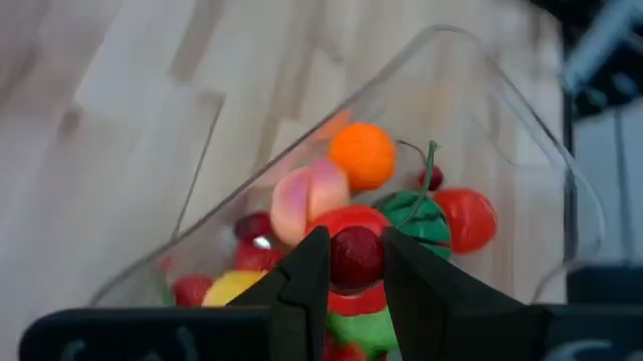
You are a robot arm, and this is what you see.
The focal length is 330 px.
What's the difference between how far pixel [516, 95] is and how far pixel [393, 258] is from the camera?
a: 62.0 cm
b: 6.0 cm
c: 13.1 cm
d: 28.5 cm
d: 28.5 cm

I'm trying to figure out if the small dark red berry at [357, 255] or the orange ball at [362, 154] is closer to the camera. Which?
a: the orange ball
b: the small dark red berry
b: the small dark red berry

Can you measure the orange ball at [362, 154] to the small dark red berry at [357, 255]?
a: 14.5 cm
b: 29.4 cm
a: 14.5 cm

Tell me how far into the scene pixel [108, 173] sits, measured from the camera.
a: 44.9 cm
b: 21.2 cm
c: 10.0 cm
b: 21.2 cm

